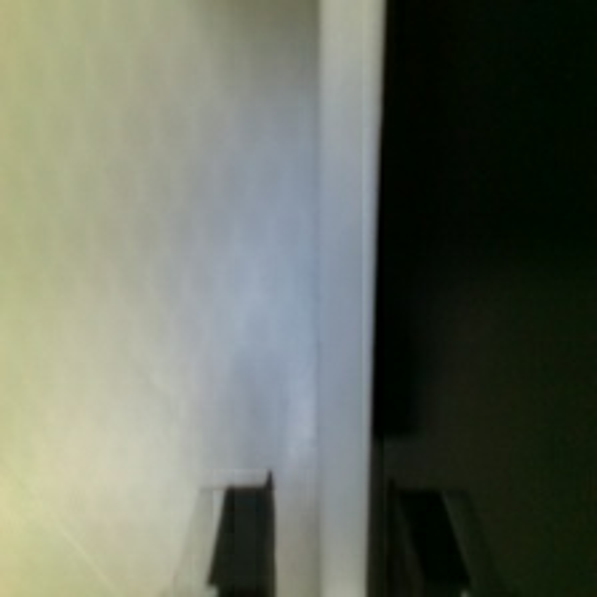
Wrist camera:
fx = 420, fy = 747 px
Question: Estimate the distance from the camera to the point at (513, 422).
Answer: Its depth is about 4.0 in.

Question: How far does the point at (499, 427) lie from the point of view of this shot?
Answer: Around 4.0 in.

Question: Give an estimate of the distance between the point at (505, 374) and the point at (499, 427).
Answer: My estimate is 0.3 in.

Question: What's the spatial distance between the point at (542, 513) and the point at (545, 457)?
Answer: It comes to 0.4 in.

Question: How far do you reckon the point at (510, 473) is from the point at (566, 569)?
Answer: 0.9 in

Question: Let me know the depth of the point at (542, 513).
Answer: Depth: 4.2 in.

